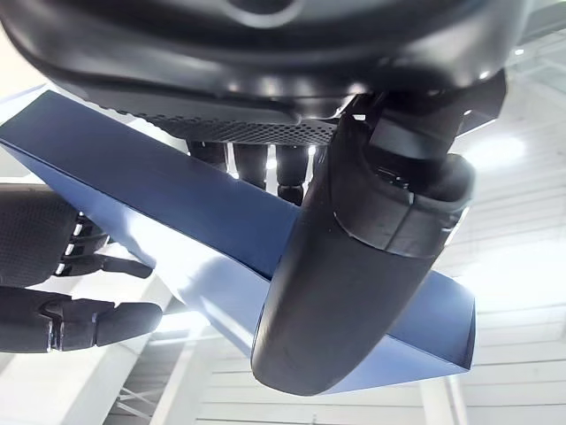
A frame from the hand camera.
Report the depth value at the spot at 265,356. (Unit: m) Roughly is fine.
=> about 0.08 m
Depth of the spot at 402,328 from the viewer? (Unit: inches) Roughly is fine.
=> about 4 in
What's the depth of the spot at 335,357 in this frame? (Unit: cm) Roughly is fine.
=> about 7 cm
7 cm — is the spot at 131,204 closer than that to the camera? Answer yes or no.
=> no
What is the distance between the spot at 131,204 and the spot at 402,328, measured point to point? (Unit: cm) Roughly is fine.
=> about 11 cm
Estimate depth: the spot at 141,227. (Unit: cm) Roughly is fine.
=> about 11 cm
